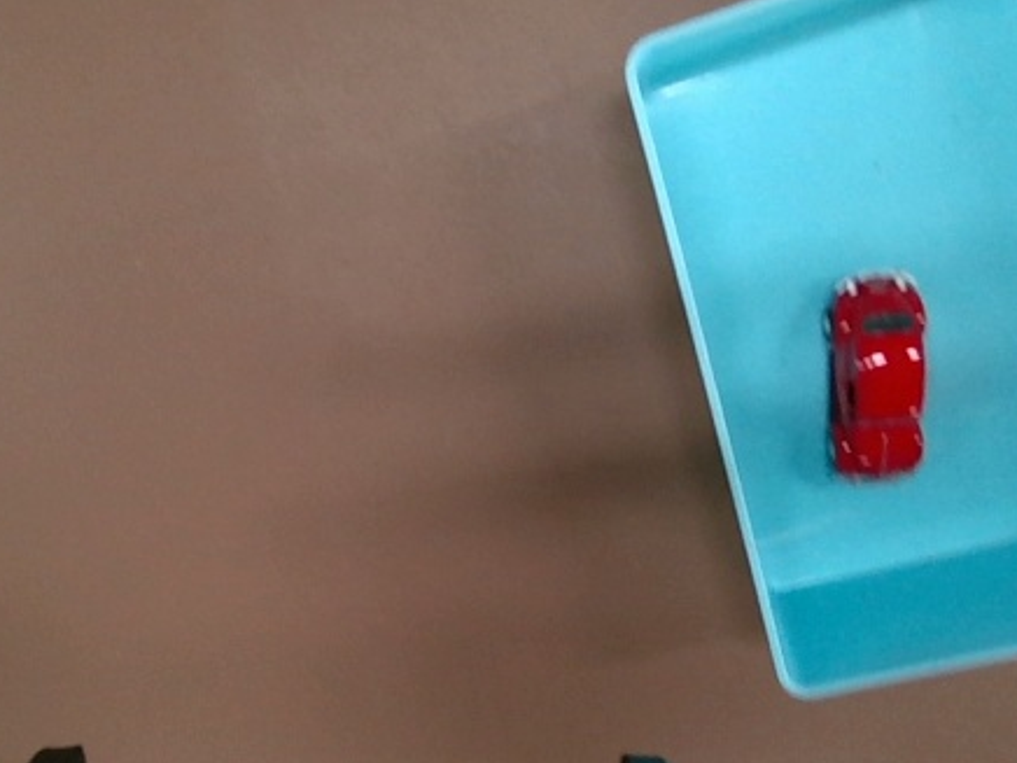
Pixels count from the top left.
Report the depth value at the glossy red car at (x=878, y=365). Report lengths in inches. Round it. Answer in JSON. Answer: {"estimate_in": 18}
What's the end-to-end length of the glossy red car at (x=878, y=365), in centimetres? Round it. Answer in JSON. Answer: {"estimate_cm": 11}
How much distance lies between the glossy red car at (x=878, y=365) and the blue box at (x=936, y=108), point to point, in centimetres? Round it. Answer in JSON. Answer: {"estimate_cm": 13}
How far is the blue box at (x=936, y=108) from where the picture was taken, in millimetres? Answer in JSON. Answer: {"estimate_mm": 453}
